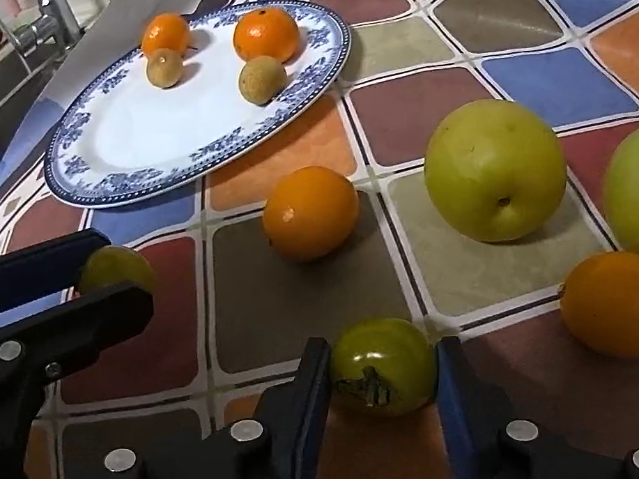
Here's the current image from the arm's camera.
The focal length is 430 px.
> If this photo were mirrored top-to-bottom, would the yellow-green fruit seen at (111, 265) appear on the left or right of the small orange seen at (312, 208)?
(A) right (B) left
B
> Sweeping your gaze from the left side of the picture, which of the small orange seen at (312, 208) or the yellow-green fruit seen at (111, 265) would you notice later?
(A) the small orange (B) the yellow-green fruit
A
